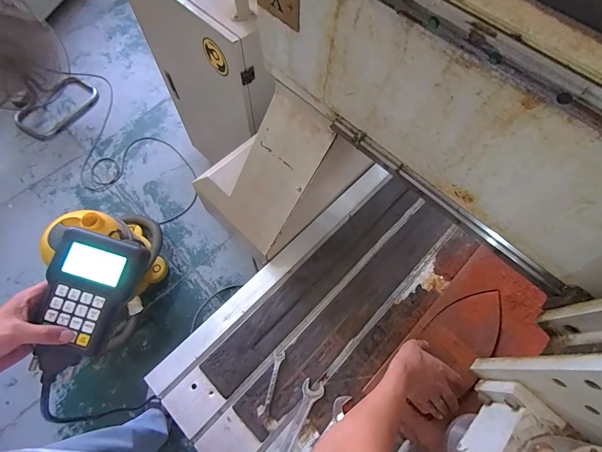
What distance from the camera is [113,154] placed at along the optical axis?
5.676ft

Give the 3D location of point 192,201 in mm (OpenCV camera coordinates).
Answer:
(-536, -121, 1573)

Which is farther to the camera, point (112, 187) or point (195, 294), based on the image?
point (112, 187)

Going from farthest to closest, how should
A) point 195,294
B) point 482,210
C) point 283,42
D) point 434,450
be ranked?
point 195,294
point 434,450
point 283,42
point 482,210

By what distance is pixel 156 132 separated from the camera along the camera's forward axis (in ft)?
5.86

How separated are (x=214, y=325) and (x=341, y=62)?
1.790 ft

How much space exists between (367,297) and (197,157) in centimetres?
141.4

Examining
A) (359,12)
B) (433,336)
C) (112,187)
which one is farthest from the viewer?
(112,187)

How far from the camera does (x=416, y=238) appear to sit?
757 mm

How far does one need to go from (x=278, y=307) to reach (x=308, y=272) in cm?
10.0

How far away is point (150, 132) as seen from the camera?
1.76 meters

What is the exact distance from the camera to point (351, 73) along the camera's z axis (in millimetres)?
401

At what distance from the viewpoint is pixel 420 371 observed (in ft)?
1.75

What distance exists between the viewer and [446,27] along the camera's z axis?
27.0 cm

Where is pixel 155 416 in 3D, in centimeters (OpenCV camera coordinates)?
(-50.4, 65.6, 110.0)

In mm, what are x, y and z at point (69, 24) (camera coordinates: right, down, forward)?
(-1545, -1340, 2121)

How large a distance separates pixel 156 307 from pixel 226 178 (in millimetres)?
964

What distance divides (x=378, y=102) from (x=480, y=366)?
367mm

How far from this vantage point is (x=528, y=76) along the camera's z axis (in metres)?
0.25

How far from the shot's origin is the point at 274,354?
64.5 centimetres

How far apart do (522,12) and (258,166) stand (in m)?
0.48

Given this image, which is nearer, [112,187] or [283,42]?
[283,42]

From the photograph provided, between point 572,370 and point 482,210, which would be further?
point 482,210
